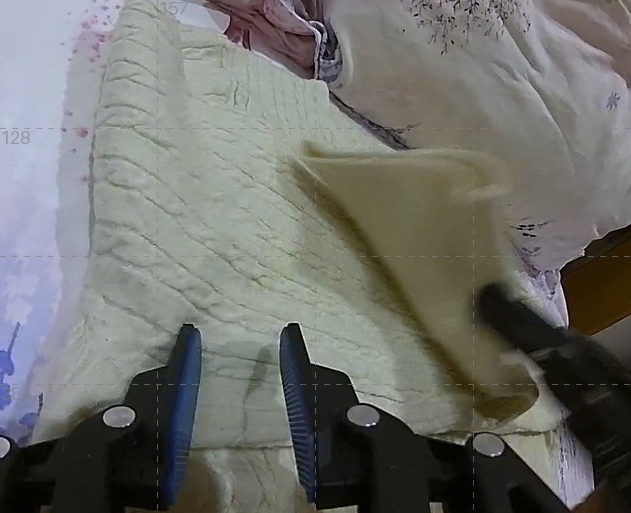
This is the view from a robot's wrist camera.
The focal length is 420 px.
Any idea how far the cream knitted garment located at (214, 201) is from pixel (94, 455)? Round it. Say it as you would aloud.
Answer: Ten centimetres.
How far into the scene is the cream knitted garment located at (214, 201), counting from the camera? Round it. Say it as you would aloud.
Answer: Fourteen centimetres.
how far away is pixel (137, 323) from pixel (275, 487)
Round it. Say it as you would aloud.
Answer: Seven centimetres.
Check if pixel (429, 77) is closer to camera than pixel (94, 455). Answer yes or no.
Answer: No.
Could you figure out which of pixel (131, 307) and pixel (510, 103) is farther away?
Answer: Pixel (510, 103).
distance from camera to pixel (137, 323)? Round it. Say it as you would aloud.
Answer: Ten centimetres.
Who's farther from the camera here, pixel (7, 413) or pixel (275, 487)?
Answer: Pixel (275, 487).
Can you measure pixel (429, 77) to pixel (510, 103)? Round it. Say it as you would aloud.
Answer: Eight centimetres.
